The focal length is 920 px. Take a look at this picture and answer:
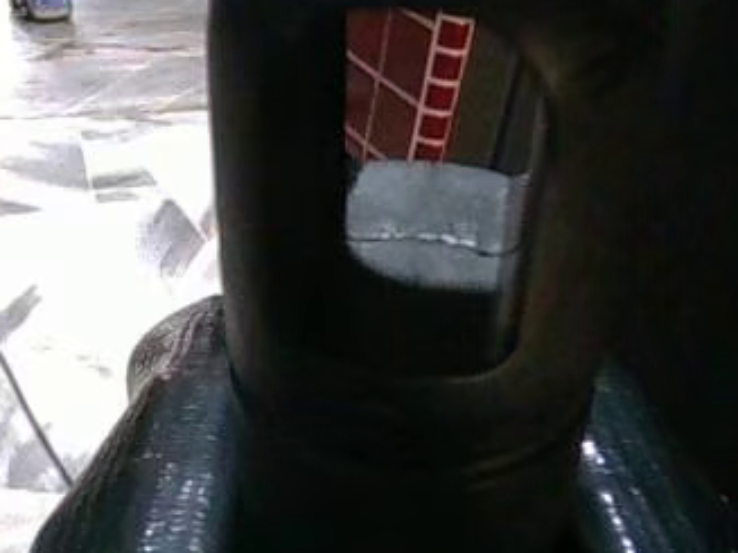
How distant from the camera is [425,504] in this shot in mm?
58

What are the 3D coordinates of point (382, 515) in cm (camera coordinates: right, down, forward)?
(0.1, 1.5, 5.9)

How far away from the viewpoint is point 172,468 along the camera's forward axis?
5.9cm

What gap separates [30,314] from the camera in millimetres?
1279

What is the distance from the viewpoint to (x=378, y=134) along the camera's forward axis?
0.619 m

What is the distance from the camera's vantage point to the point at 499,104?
584 mm

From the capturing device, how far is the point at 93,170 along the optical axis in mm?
1616

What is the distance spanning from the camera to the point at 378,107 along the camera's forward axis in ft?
2.013

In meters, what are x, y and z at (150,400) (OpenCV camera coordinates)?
(-0.016, 0.009, 0.065)

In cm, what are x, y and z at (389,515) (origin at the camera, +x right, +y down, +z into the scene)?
(0.1, 1.5, 5.9)

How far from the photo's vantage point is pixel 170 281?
55.06 inches

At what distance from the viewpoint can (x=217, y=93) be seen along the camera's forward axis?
0.193 feet

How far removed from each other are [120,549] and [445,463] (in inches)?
0.82
